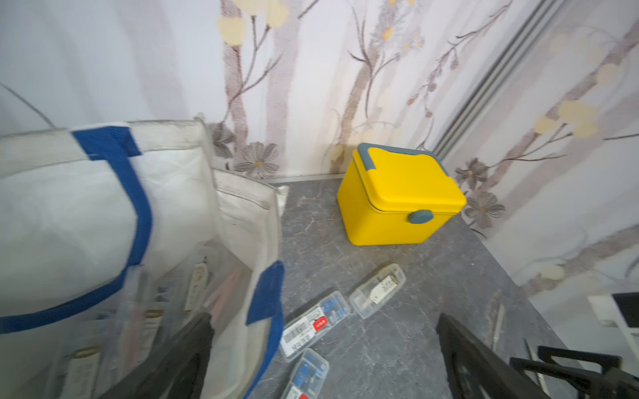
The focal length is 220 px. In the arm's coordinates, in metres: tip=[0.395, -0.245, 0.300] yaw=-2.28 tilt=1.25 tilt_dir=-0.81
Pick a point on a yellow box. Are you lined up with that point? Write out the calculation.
Yellow box: pixel (400, 197)
Where the gripper would land if lowered straight down: (260, 393)
Error right in the image ≈ 0.175 m
Error up in the image ≈ 0.234 m
Image right, in the arm's axes = (cos(yaw), sin(yaw)) = (cos(-2.28), sin(-2.28)) = (-0.651, -0.759)
Image up, in the arm's axes = (-sin(yaw), cos(yaw)) = (0.759, -0.651)
Move = error right * image right + error up * image up = 0.175 * (-0.651, -0.759) + 0.234 * (0.759, -0.651) = (0.064, -0.285) m
Target = tip + move = (0.395, -0.245) + (0.064, -0.285) = (0.459, -0.530) m
Distance to move = sqrt(0.064^2 + (-0.285)^2) = 0.292 m
Lined up (within 0.02 m)? 0.292 >= 0.02, so no
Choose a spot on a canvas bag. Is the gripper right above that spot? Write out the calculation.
Canvas bag: pixel (70, 231)
Where the gripper would land if lowered straight down: (260, 393)
Error right in the image ≈ -0.222 m
Error up in the image ≈ 0.105 m
Image right, in the arm's axes = (cos(yaw), sin(yaw)) = (cos(-2.28), sin(-2.28)) = (-0.651, -0.759)
Image up, in the arm's axes = (-sin(yaw), cos(yaw)) = (0.759, -0.651)
Move = error right * image right + error up * image up = -0.222 * (-0.651, -0.759) + 0.105 * (0.759, -0.651) = (0.224, 0.100) m
Target = tip + move = (0.395, -0.245) + (0.224, 0.100) = (0.619, -0.145) m
Distance to move = sqrt(0.224^2 + 0.100^2) = 0.245 m
Lined up (within 0.02 m)? 0.245 >= 0.02, so no
